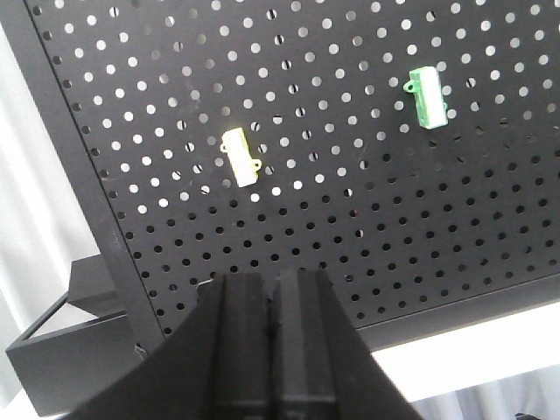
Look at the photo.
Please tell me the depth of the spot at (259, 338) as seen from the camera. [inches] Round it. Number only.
3
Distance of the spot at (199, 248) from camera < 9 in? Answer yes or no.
No
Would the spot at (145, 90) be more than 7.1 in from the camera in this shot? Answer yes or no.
Yes
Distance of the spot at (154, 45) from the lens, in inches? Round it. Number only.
11
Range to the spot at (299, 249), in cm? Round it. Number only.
30
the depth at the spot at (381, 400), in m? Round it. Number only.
0.06
